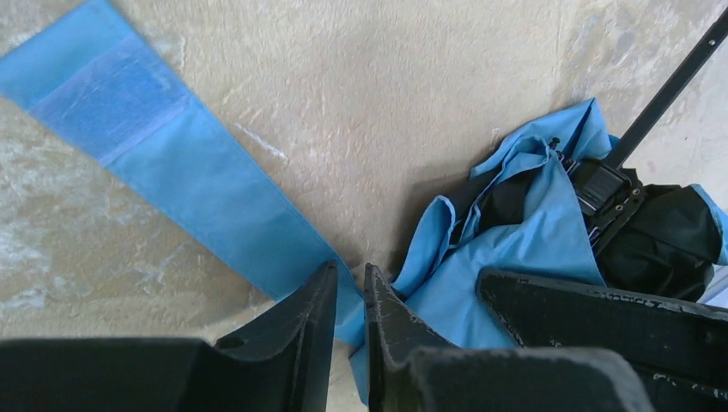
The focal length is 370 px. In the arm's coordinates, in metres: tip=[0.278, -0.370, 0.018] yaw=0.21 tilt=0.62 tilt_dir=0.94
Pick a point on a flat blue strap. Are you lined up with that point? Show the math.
Flat blue strap: at (172, 163)
Spot straight below the gripper: (344, 263)
Gap right in the image ≈ -0.054 m
Gap up in the image ≈ 0.052 m
Image right, in the arm's axes = (cos(yaw), sin(yaw)) = (cos(0.21), sin(0.21)) = (0.978, 0.208)
Image up, in the arm's axes = (-sin(yaw), cos(yaw)) = (-0.208, 0.978)
Move = gap right * image right + gap up * image up = -0.054 * (0.978, 0.208) + 0.052 * (-0.208, 0.978) = (-0.064, 0.040) m
New position = tip + move = (0.278, -0.370) + (-0.064, 0.040) = (0.214, -0.330) m
Distance to move = sqrt((-0.064)^2 + 0.040^2) = 0.075 m
Lined up (within 0.02 m)? 0.075 >= 0.02, so no
